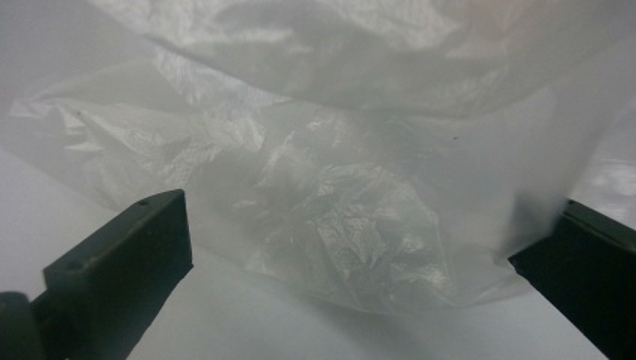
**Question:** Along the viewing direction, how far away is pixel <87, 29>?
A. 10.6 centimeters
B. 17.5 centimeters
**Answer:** B

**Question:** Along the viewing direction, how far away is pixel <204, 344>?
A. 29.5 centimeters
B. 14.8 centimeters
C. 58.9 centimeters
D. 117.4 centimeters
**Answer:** B

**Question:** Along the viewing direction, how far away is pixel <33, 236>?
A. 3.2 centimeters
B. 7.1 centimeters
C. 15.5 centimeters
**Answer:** C

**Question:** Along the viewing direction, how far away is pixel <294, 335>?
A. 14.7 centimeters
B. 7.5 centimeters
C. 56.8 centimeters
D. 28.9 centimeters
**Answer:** A

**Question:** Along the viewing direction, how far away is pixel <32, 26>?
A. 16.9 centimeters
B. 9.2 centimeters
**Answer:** A

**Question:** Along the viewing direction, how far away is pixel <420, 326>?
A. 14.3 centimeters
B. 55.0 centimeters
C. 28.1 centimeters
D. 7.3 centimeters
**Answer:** A

